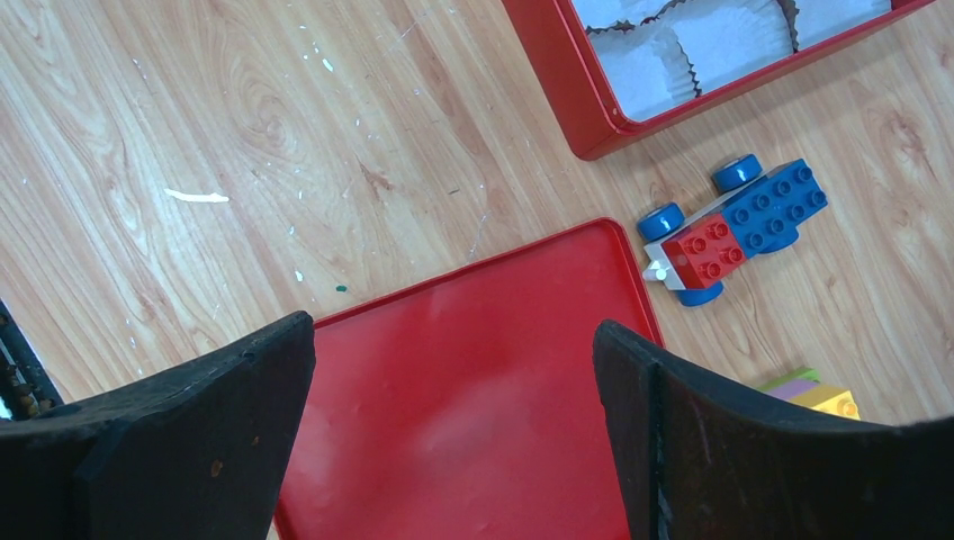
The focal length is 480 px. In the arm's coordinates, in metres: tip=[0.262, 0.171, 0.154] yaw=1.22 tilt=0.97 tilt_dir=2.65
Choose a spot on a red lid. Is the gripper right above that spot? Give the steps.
Red lid: at (451, 444)
Where the gripper would land: (419, 315)
Gap right in the image ~ 0.019 m
Gap up in the image ~ -0.076 m
Image right, in the arm's axes = (cos(yaw), sin(yaw)) = (cos(1.22), sin(1.22)) = (0.344, 0.939)
Image up, in the arm's axes = (-sin(yaw), cos(yaw)) = (-0.939, 0.344)
Move = gap right * image right + gap up * image up = 0.019 * (0.344, 0.939) + (-0.076) * (-0.939, 0.344) = (0.078, -0.008) m
New position = tip + move = (0.262, 0.171) + (0.078, -0.008) = (0.340, 0.163) m
Distance to move = sqrt(0.078**2 + (-0.008)**2) = 0.078 m
Lined up (within 0.02 m)? 0.078 >= 0.02, so no
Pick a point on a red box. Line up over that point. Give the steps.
Red box: at (601, 129)
Where the gripper would land: (419, 315)
Gap right in the image ~ 0.097 m
Gap up in the image ~ 0.102 m
Image right, in the arm's axes = (cos(yaw), sin(yaw)) = (cos(1.22), sin(1.22)) = (0.344, 0.939)
Image up, in the arm's axes = (-sin(yaw), cos(yaw)) = (-0.939, 0.344)
Move = gap right * image right + gap up * image up = 0.097 * (0.344, 0.939) + 0.102 * (-0.939, 0.344) = (-0.062, 0.126) m
New position = tip + move = (0.262, 0.171) + (-0.062, 0.126) = (0.200, 0.297) m
Distance to move = sqrt((-0.062)**2 + 0.126**2) = 0.140 m
Lined up before the move (within 0.02 m)? 0.140 >= 0.02, so no
